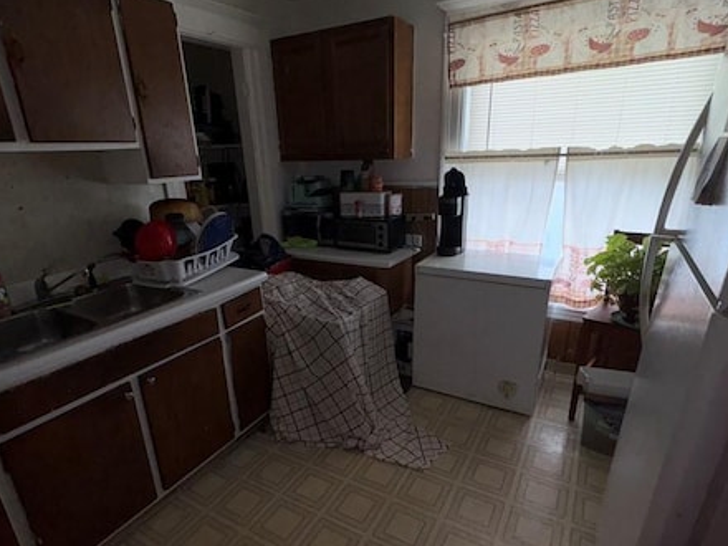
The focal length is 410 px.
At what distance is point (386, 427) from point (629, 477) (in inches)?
46.4

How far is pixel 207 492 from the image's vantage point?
1.69 metres

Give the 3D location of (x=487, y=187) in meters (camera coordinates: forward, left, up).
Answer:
(2.63, -0.75, 0.50)

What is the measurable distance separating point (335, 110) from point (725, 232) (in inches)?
87.5

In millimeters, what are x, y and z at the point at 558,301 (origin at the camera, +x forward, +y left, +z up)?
(2624, -1203, -202)

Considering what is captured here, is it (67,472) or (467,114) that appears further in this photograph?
(467,114)

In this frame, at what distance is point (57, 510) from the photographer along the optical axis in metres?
1.19

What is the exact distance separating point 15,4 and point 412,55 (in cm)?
194

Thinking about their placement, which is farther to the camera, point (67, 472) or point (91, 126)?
point (91, 126)

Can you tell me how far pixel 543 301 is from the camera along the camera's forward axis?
6.62 feet

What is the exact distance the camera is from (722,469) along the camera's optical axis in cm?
68

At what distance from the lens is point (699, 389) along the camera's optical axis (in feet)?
2.29

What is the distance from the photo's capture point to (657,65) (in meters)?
2.13

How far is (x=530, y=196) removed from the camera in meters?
2.53

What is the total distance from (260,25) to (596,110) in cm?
201

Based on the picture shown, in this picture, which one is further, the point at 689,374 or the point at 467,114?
the point at 467,114

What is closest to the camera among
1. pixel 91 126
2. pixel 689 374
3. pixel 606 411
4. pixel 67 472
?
pixel 689 374

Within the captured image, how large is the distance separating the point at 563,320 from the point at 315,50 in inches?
88.0

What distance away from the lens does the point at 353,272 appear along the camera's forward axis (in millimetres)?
2477

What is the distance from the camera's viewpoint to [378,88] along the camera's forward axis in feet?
8.01

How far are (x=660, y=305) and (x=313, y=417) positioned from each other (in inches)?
59.0

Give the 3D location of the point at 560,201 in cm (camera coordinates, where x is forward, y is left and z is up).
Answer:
(250, -113, 40)

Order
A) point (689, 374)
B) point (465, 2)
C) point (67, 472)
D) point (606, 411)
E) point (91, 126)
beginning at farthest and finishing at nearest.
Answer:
1. point (465, 2)
2. point (606, 411)
3. point (91, 126)
4. point (67, 472)
5. point (689, 374)
